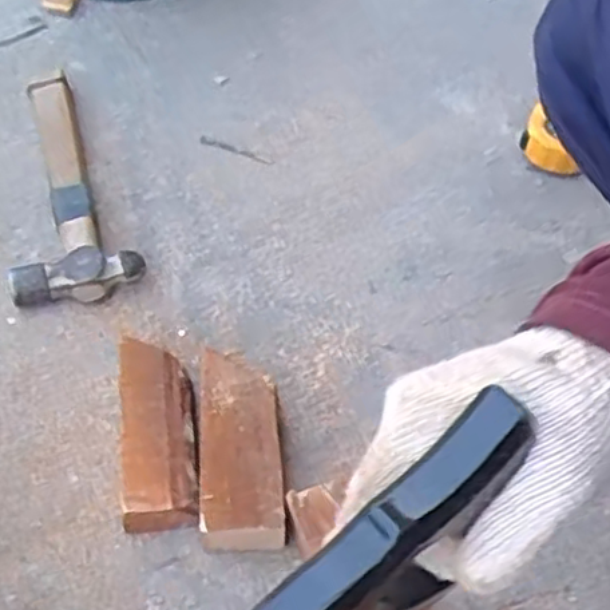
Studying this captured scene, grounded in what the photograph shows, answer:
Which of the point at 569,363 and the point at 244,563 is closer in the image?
the point at 569,363

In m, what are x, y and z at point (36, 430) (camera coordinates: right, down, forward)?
(-0.202, 0.094, 0.616)

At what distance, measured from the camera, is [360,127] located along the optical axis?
844 millimetres

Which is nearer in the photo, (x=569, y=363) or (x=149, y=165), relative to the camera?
(x=569, y=363)

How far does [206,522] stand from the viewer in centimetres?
54.1

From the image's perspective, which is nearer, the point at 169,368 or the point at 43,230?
the point at 169,368

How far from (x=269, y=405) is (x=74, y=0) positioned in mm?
591

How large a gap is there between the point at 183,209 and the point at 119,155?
0.10m

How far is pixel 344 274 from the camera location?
0.72m

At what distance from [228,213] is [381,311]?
171 mm

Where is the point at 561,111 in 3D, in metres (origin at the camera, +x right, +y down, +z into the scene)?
(0.151, -0.114, 0.523)

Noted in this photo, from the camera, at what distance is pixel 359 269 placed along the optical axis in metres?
0.73

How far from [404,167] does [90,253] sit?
308mm

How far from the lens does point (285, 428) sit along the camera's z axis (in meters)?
0.63

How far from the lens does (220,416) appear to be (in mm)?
588

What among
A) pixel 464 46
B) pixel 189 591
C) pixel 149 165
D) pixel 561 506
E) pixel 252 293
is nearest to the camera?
pixel 561 506

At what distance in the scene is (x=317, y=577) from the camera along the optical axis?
0.991ft

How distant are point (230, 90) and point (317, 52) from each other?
0.11 meters

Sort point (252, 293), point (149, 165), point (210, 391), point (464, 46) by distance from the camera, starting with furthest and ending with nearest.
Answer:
1. point (464, 46)
2. point (149, 165)
3. point (252, 293)
4. point (210, 391)

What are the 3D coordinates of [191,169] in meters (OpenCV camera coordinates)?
(-0.108, -0.128, 0.805)

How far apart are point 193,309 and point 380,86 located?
342 mm

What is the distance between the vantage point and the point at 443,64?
918 mm

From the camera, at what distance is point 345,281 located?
0.72 m
